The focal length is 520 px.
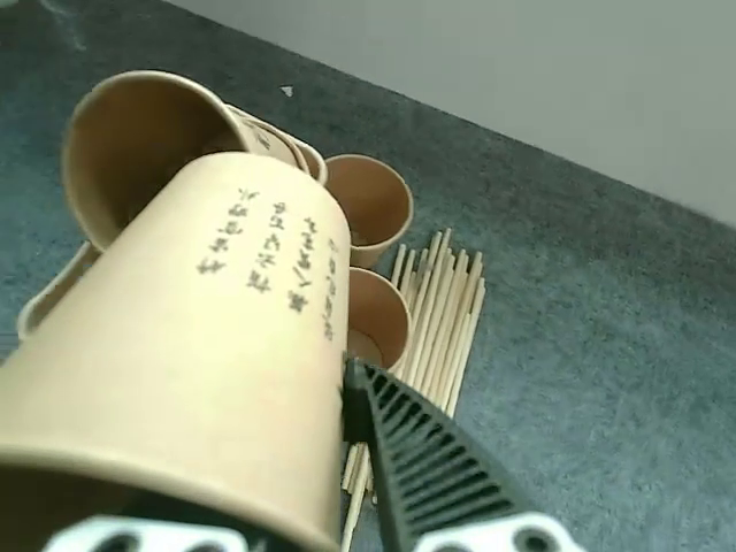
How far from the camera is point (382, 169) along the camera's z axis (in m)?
0.362

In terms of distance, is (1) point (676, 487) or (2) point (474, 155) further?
(2) point (474, 155)

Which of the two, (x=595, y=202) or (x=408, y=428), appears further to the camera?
(x=595, y=202)

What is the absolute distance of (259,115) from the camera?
47.3cm

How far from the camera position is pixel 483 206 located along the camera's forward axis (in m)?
0.480

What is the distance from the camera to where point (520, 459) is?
384mm

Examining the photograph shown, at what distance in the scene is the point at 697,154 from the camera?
19.39 inches

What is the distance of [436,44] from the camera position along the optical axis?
46.0 centimetres

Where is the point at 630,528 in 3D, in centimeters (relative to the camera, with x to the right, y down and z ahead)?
(18.2, 18.3, 37.9)

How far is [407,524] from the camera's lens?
82 millimetres

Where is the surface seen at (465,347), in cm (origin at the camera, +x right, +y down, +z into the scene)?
(6.7, 5.6, 40.7)

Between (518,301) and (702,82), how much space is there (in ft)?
0.779

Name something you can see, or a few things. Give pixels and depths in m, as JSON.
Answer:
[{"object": "fanned wooden chopsticks", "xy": [443, 304], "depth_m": 0.417}]

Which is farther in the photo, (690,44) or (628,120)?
(628,120)

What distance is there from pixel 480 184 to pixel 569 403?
21.1cm

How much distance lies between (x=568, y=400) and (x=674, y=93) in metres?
0.278

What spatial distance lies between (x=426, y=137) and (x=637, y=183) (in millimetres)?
227

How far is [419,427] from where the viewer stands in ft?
0.338
